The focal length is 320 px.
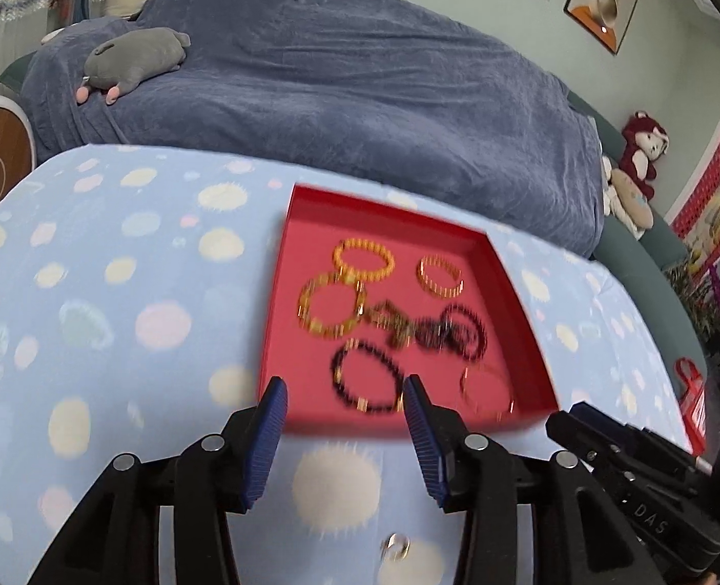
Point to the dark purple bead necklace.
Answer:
[438, 331]

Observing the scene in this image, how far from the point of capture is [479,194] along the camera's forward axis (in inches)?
35.45

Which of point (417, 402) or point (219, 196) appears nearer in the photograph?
point (417, 402)

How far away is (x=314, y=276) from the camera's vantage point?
0.297 m

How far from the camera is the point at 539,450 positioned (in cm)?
23.9

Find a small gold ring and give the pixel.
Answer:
[396, 546]

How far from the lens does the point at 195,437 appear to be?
17.0 centimetres

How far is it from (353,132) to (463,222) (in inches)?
18.70

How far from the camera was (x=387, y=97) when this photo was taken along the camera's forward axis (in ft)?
3.179

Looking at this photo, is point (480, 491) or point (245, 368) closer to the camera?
point (480, 491)

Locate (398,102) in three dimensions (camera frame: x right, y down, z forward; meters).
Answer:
(0.147, -0.681, 0.979)

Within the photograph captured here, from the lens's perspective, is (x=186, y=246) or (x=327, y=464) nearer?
(x=327, y=464)

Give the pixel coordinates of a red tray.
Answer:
[287,413]

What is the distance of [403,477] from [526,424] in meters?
0.112

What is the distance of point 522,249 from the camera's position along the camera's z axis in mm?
486

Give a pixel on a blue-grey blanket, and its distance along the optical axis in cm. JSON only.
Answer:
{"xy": [343, 95], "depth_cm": 91.3}

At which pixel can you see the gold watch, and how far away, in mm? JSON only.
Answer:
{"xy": [389, 320], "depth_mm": 289}

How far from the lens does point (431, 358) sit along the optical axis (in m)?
0.275

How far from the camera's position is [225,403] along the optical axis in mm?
194

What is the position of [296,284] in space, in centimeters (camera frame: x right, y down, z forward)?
(-5.7, -0.7, 28.3)

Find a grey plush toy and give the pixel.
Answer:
(138, 62)

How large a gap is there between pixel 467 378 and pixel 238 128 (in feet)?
2.590

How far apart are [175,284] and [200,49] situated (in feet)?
3.993
